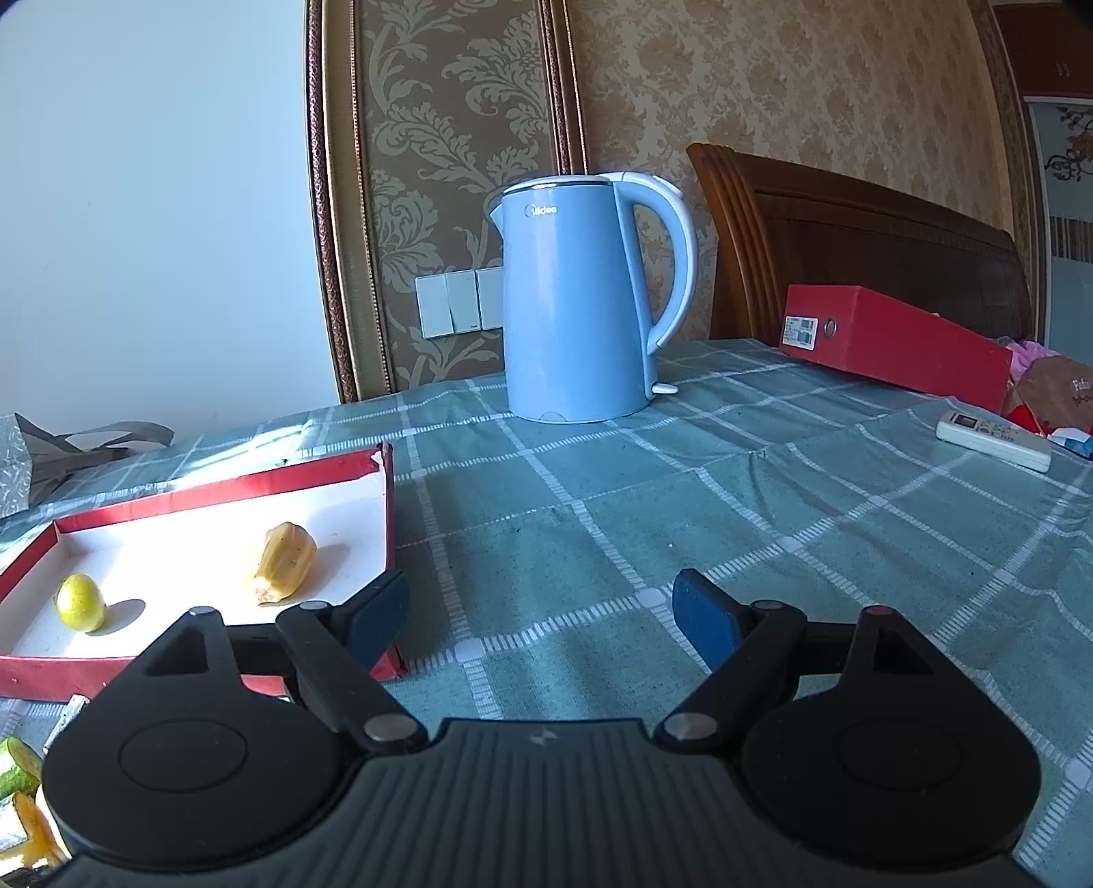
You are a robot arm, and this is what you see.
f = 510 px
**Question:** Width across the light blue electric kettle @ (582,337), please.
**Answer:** 18 centimeters

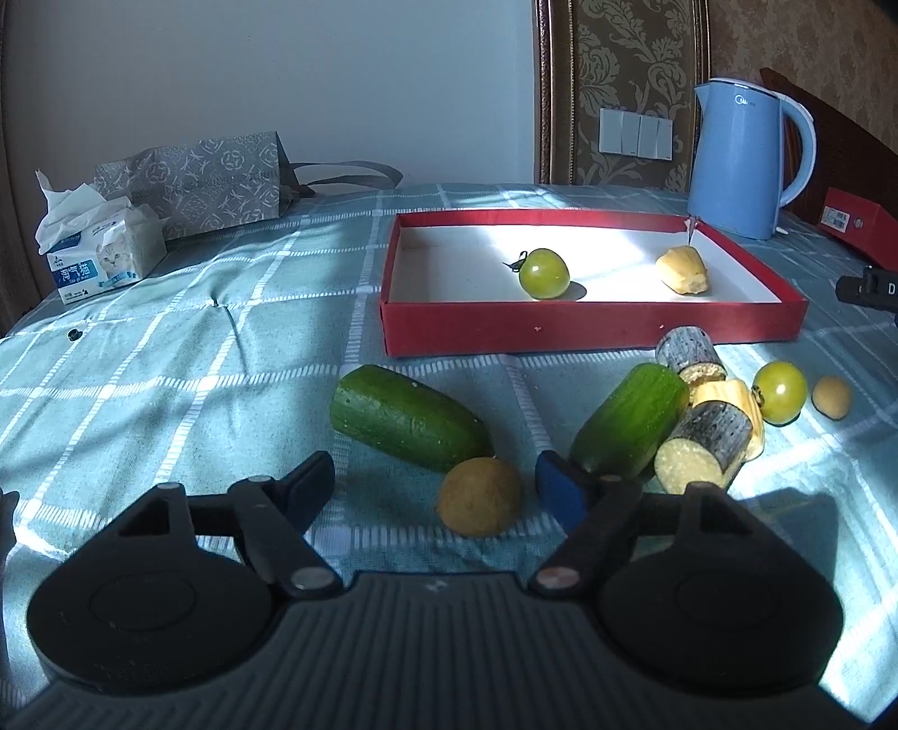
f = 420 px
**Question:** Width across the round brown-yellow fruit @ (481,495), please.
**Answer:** 3 centimeters

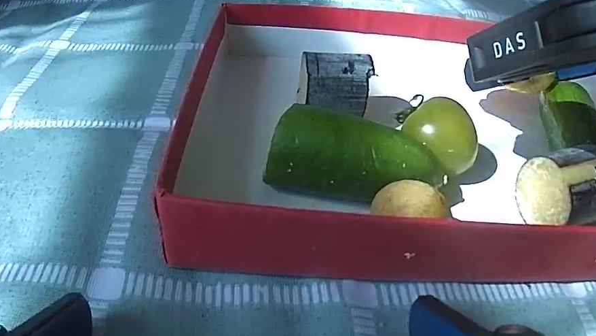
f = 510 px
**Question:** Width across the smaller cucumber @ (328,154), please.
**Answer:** 3 centimeters

